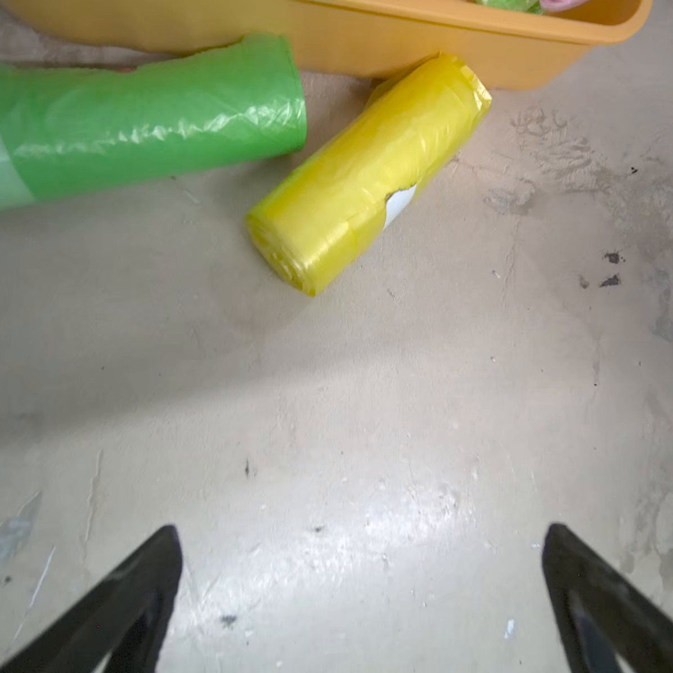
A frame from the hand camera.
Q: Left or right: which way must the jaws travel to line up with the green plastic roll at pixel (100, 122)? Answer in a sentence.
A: Compared with the jaws, the green plastic roll at pixel (100, 122) is off to the left.
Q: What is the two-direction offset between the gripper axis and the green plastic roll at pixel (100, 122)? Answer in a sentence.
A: To center the green plastic roll at pixel (100, 122) on the tool axis, the gripper moves 98 millimetres left and 88 millimetres up.
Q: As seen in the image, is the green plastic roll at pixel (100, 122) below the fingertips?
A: No.
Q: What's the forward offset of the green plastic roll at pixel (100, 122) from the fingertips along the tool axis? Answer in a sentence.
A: Along the tool axis, the green plastic roll at pixel (100, 122) sits beyond the tool tip by 95 millimetres.
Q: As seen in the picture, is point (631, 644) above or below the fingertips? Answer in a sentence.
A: In the picture, point (631, 644) is below the fingertips.
